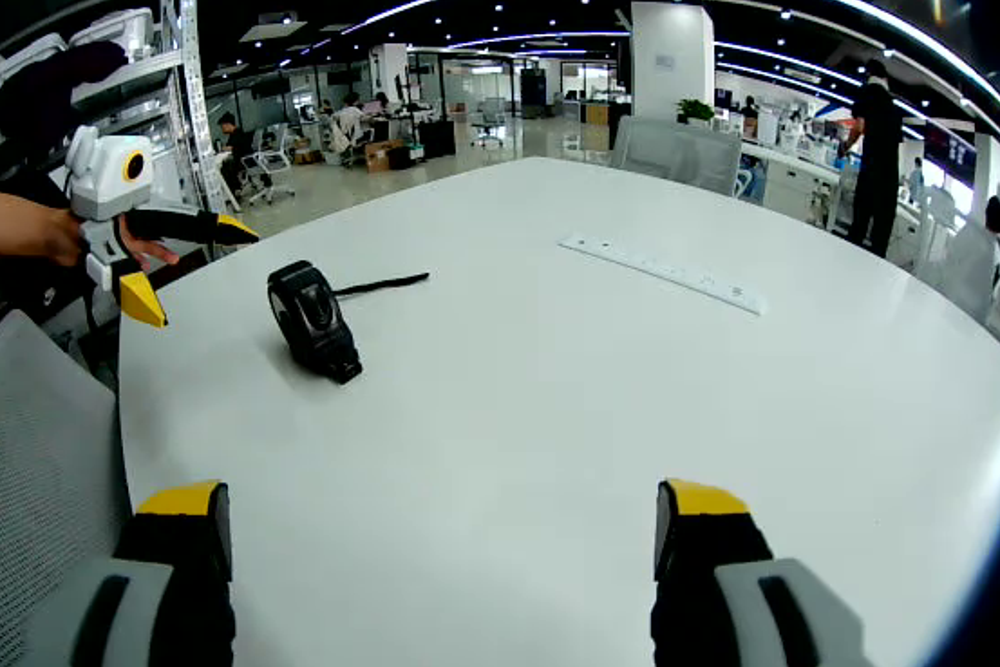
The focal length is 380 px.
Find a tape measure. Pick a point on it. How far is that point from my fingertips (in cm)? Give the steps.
Where the fingertips would meet: pixel (456, 481), depth: about 12.5 cm
Tape measure: pixel (310, 317), depth: about 29.7 cm
Ahead = object depth - fingertip depth = 29.7 - 12.5 = 17.2 cm
Right of the fingertips: about -11.3 cm
Down from the fingertips: about -5.3 cm
Total distance = sqrt(ahead^2 + right^2 + down^2) = sqrt(17.2^2 + (-11.3)^2 + (-5.3)^2) = 21.3 cm
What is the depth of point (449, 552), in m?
0.182
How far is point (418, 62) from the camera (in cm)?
541.4
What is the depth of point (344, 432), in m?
0.264
